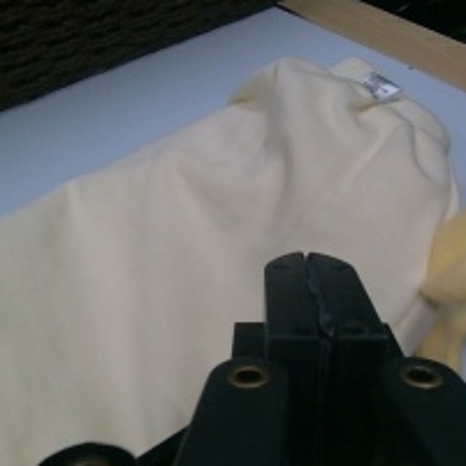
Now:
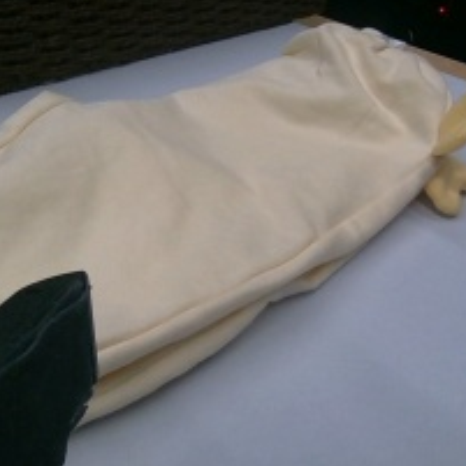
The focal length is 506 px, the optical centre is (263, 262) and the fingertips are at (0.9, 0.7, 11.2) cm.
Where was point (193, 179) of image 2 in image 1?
[43, 413]
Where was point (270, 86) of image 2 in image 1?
[199, 166]
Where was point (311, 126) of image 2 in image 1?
[251, 236]
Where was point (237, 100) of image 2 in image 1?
[152, 190]
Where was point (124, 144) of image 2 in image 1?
out of view
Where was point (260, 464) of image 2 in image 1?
out of view
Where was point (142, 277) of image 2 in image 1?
out of view
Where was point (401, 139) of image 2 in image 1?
[375, 267]
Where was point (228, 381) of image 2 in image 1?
out of view
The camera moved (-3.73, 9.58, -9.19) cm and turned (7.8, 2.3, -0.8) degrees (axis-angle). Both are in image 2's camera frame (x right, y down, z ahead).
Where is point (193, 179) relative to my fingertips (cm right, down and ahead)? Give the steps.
Match in image 1: (43, 413)
Lens distortion: small
Corrected for the turn = (43, 413) rotated by (-7.8, -2.3, 0.8) degrees = (3, 492)
Parallax in y = 492 - 179 = 313 px
Pixels from centre = 492 - 262 = 230 px
Depth = (focal length * move down - pixels from centre * move ahead) / parallax = (506 * 9.58 - 230 * (-9.19)) / 313 = (4847.48 - (-2113.7)) / 313 = 6961.18 / 313 = 22.2 cm
Right of the camera = (x - centre x) * depth / focal length = (193 - 263) * 22.2 / 506 = -3.1 cm
Down from the camera = (y - centre y) * depth / focal length = (179 - 262) * 22.2 / 506 = -3.6 cm
From the fingertips = (right, down, depth) - fingertips = (-3.1, -3.6, 22.2) - (0.9, 0.7, 11.2) = (-4.0, -4.3, 11.0) cm
Between the fingers? no
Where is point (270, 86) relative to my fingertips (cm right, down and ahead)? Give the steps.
Match in image 1: (199, 166)
Lens distortion: small
Corrected for the turn = (199, 166) rotated by (-7.8, -2.3, 0.8) degrees = (180, 235)
Parallax in y = 235 - 86 = 149 px
Pixels from centre = 235 - 262 = -27 px
Depth = (focal length * move down - pixels from centre * move ahead) / parallax = (506 * 9.58 - (-27) * (-9.19)) / 149 = (4847.48 - 248.13) / 149 = 4599.35 / 149 = 30.9 cm
Right of the camera = (x - centre x) * depth / focal length = (270 - 263) * 30.9 / 506 = 0.4 cm
Down from the camera = (y - centre y) * depth / focal length = (86 - 262) * 30.9 / 506 = -10.7 cm
From the fingertips = (right, down, depth) - fingertips = (0.4, -10.7, 30.9) - (0.9, 0.7, 11.2) = (-0.5, -11.4, 19.7) cm
Between the fingers? no
